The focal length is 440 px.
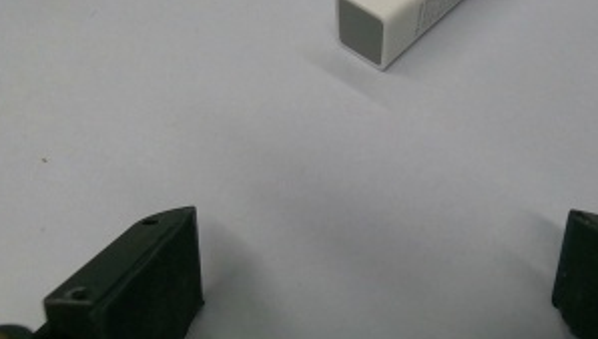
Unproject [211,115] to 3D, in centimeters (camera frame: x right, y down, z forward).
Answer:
(-2.5, -1.5, 12.9)

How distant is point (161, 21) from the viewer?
0.502ft

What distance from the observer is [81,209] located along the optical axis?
0.12m

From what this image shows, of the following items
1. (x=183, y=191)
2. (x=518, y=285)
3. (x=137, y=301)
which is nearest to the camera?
(x=137, y=301)

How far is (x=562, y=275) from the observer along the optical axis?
80 mm

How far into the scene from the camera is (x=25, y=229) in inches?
4.51

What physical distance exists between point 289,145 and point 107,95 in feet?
0.19

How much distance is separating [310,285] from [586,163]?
80 millimetres

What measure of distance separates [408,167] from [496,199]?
24 mm

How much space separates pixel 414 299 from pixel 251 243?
4.1cm

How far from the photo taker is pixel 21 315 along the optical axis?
0.326ft

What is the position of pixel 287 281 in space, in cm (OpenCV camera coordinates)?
(-0.2, 2.6, 10.1)

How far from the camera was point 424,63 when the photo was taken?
0.438 feet

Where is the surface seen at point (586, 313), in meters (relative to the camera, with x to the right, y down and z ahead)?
(0.052, 0.026, 0.073)

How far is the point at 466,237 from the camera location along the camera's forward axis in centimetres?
10.2

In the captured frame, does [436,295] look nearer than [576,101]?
Yes

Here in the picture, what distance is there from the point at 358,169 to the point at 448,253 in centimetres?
3.2

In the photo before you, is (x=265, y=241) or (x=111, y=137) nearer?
(x=265, y=241)

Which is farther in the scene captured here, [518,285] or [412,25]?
[412,25]

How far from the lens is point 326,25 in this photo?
0.478 feet

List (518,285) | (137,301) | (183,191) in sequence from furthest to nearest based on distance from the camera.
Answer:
(183,191) > (518,285) > (137,301)

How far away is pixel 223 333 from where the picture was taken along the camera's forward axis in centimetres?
9.6
